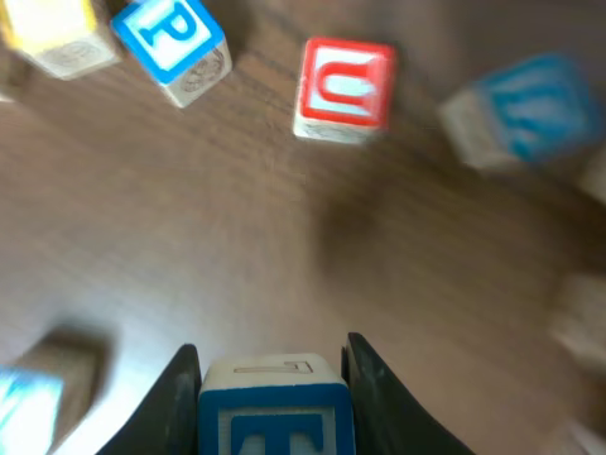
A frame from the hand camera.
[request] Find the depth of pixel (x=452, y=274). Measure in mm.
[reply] 184
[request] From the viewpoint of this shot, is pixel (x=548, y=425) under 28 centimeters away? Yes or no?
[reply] Yes.
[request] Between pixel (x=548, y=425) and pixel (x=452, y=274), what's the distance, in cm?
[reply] 8
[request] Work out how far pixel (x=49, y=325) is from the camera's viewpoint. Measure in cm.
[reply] 17
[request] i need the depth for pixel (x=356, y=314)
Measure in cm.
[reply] 18
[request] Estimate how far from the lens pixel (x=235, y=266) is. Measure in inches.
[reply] 7
